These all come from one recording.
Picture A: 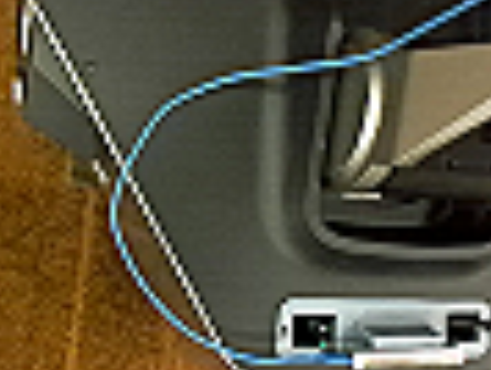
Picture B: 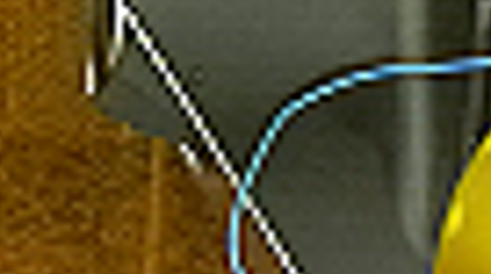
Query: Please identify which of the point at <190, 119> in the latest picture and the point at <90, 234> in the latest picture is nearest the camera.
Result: The point at <190, 119> in the latest picture.
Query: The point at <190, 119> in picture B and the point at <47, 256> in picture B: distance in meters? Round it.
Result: 0.41m.
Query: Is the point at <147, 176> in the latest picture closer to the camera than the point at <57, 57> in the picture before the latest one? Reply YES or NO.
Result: NO.
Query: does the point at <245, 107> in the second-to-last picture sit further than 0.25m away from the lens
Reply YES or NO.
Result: YES.
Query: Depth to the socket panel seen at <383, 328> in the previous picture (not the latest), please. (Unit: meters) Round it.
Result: 0.44m.
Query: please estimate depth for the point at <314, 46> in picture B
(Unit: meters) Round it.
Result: 0.42m.
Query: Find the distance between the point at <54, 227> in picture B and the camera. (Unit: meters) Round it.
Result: 0.74m.
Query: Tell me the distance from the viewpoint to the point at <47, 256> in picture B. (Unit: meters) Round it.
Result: 0.75m.
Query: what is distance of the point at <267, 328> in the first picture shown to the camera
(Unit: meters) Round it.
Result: 0.42m.
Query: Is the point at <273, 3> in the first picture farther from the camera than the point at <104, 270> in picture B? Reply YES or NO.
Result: NO.
